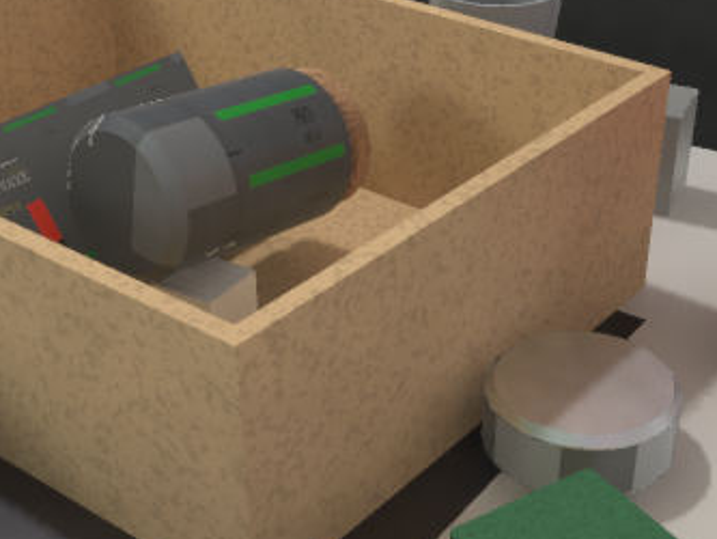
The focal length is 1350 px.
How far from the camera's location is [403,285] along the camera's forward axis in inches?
20.35

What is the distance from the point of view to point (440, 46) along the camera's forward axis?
0.719 meters

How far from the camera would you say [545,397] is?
56.3 cm

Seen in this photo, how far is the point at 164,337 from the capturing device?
471 millimetres

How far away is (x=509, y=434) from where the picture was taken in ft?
1.825

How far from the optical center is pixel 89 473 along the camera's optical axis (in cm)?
54.6

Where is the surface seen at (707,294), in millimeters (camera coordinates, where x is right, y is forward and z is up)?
(183, 700, -13)

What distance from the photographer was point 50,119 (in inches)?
26.49

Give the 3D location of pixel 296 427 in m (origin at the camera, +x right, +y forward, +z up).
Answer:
(-0.023, 0.490, -0.058)

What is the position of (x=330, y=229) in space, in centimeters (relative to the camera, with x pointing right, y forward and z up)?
(-1.5, 75.7, 2.2)

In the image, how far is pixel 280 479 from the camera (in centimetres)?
49.3

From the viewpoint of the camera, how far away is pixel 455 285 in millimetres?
548
